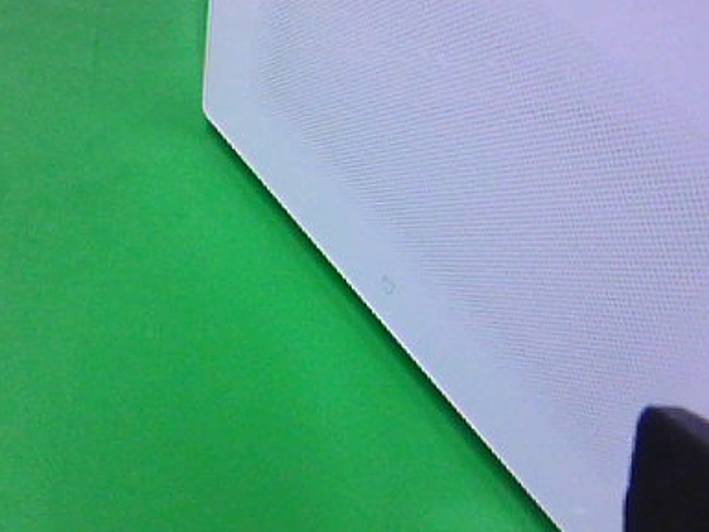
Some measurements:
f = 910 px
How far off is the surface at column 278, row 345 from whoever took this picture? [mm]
432
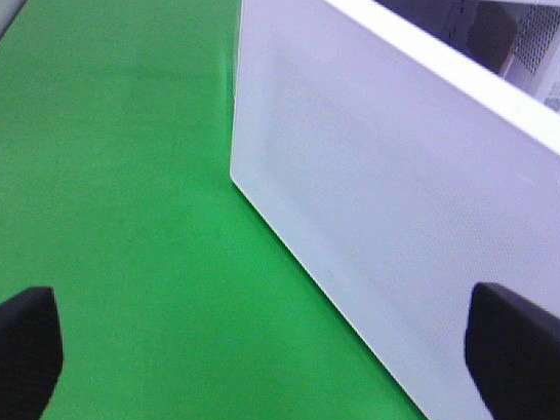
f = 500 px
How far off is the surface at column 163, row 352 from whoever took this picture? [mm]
410
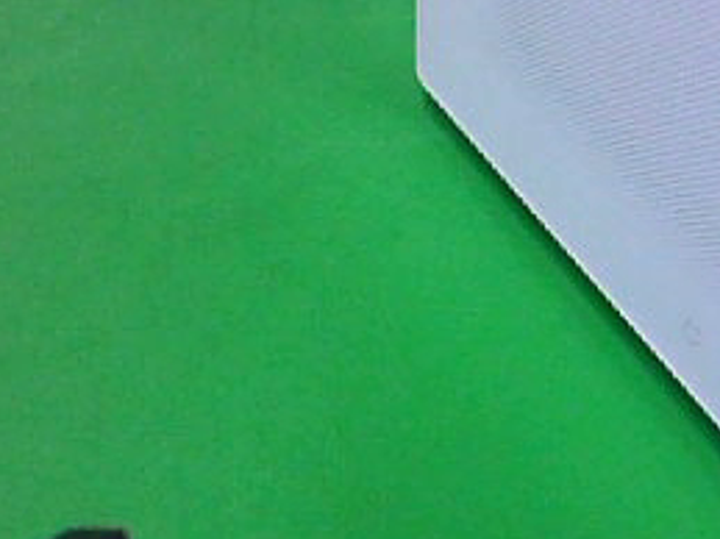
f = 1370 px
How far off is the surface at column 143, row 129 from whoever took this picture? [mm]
546
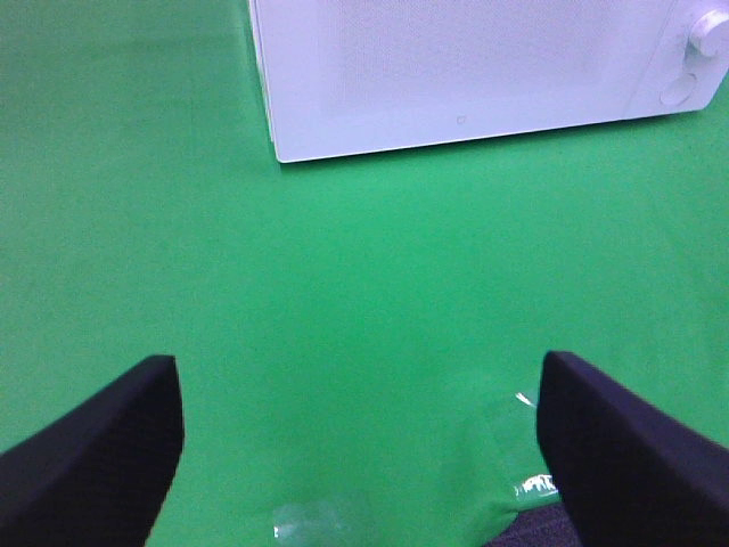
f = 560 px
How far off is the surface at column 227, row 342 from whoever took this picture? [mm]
410
